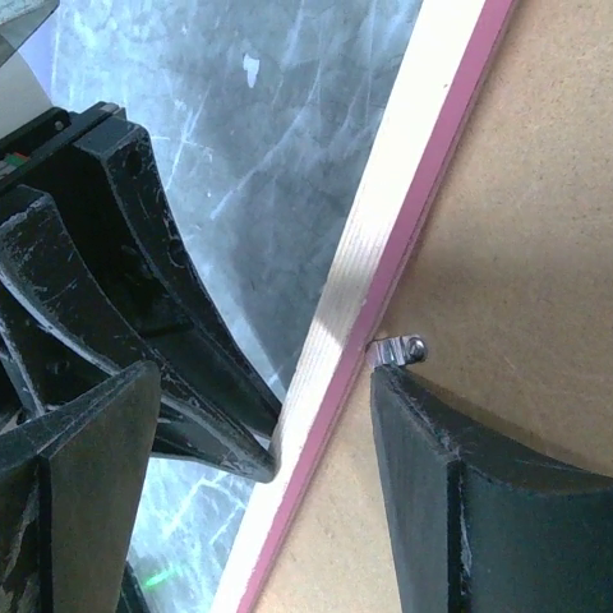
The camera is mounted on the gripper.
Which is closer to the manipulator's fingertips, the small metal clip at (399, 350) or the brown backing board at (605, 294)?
small metal clip
